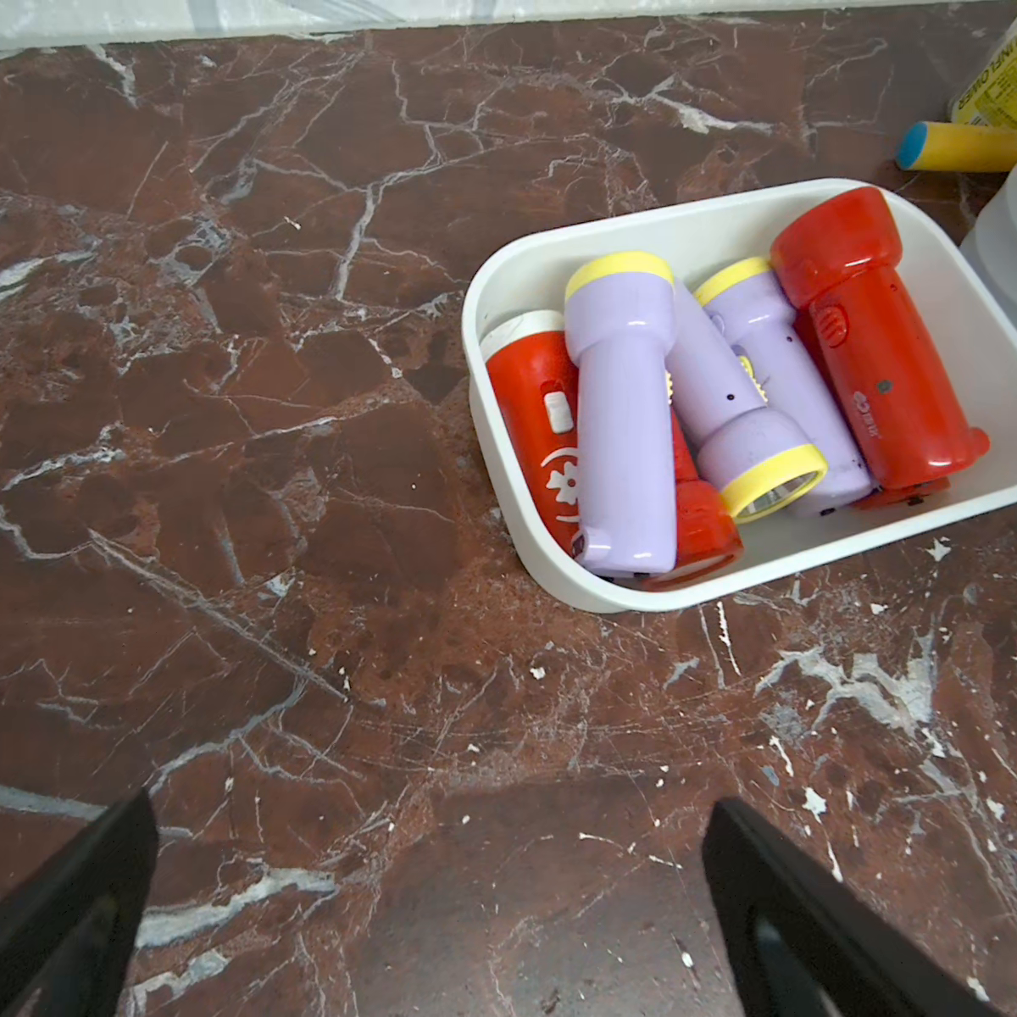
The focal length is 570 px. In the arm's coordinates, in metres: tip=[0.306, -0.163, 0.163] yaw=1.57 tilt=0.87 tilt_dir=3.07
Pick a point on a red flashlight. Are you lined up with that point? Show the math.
Red flashlight: pixel (835, 256)
Going straight down, the gripper lands at: (397, 789)
Error right in the image: about 0.191 m
Error up in the image: about 0.203 m
Image right, in the arm's axes = (cos(yaw), sin(yaw)) = (cos(1.57), sin(1.57)) = (0.001, 1.000)
Image up, in the arm's axes = (-sin(yaw), cos(yaw)) = (-1.000, 0.001)
Move = error right * image right + error up * image up = 0.191 * (0.001, 1.000) + 0.203 * (-1.000, 0.001) = (-0.203, 0.191) m
New position = tip + move = (0.306, -0.163) + (-0.203, 0.191) = (0.103, 0.028) m
Distance to move = sqrt((-0.203)^2 + 0.191^2) = 0.279 m
Lined up (within 0.02 m)? 0.279 >= 0.02, so no
